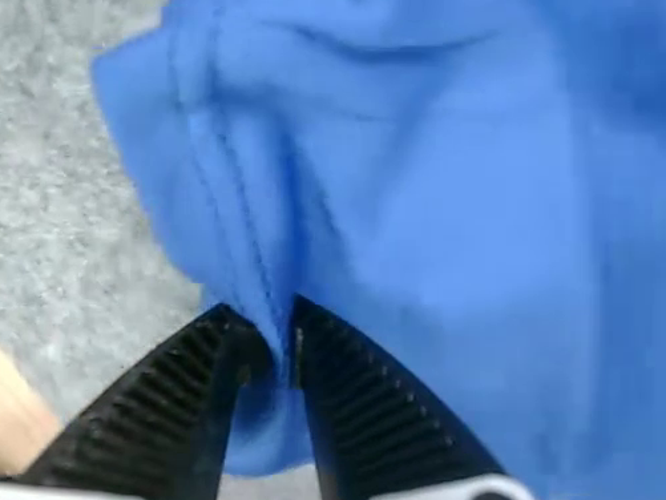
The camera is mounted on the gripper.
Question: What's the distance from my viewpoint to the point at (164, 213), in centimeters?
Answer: around 11 centimeters

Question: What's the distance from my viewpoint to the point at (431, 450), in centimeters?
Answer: around 9 centimeters

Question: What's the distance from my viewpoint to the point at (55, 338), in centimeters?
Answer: around 14 centimeters

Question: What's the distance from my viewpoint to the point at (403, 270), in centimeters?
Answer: around 12 centimeters

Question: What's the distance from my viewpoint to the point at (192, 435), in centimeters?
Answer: around 9 centimeters

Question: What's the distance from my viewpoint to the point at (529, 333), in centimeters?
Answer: around 12 centimeters

